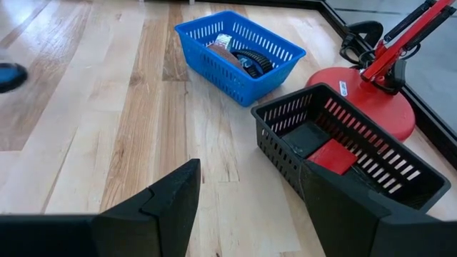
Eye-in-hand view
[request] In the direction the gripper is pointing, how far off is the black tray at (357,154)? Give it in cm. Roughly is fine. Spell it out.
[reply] fourteen centimetres
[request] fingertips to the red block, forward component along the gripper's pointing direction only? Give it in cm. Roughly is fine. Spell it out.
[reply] thirteen centimetres
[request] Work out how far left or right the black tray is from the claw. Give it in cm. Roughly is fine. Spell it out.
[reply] right by thirteen centimetres
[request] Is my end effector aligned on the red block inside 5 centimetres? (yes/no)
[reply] no
